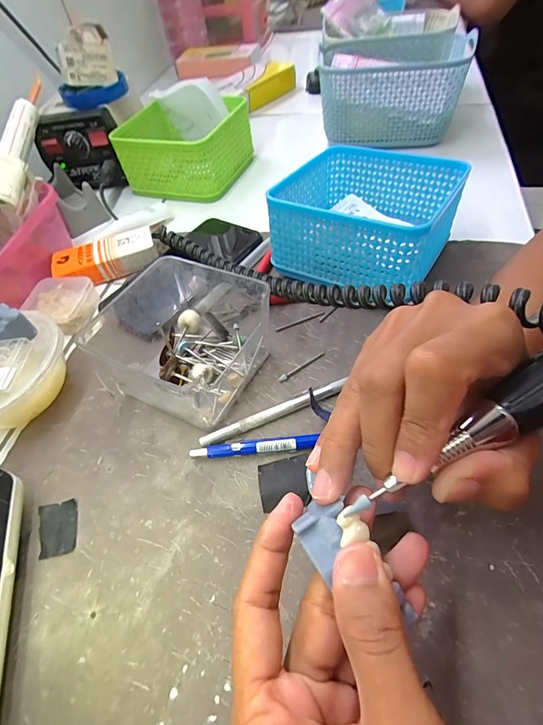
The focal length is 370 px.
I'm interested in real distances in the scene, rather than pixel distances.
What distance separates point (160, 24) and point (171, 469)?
898 mm

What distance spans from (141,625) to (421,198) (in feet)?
1.28

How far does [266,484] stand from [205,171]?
1.177 ft

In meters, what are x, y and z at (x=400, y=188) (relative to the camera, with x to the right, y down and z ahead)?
(0.121, -0.160, 0.358)

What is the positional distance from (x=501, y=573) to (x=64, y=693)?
0.23 metres

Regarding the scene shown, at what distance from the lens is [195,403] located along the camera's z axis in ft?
0.86

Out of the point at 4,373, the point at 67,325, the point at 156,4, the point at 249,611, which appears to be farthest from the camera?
the point at 156,4

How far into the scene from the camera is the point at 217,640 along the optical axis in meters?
0.17

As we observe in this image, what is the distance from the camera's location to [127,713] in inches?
6.32

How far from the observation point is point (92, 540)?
21.4 centimetres

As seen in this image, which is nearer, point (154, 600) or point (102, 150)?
point (154, 600)

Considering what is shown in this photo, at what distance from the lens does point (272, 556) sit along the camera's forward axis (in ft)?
0.47

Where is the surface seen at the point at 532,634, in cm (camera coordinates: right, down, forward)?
(12.3, 12.8, 16.2)

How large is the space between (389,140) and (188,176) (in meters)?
0.25

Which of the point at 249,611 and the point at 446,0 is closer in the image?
the point at 249,611

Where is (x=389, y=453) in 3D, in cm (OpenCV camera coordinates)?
(4.5, 3.5, 13.9)

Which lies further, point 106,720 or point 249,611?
point 106,720

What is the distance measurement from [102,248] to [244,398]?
22.6cm

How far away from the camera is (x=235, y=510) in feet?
0.71

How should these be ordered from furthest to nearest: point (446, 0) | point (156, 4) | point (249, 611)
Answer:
point (446, 0), point (156, 4), point (249, 611)

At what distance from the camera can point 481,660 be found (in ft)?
0.52

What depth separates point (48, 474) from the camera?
245mm

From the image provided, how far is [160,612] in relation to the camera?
186 millimetres
